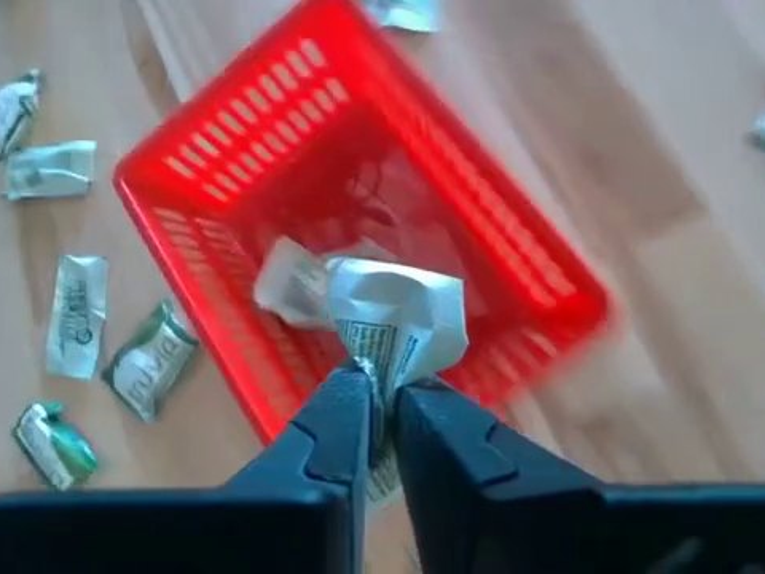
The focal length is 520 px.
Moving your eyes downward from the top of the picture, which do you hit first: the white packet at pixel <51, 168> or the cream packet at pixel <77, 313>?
the white packet
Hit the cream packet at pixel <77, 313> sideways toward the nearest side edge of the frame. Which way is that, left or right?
left
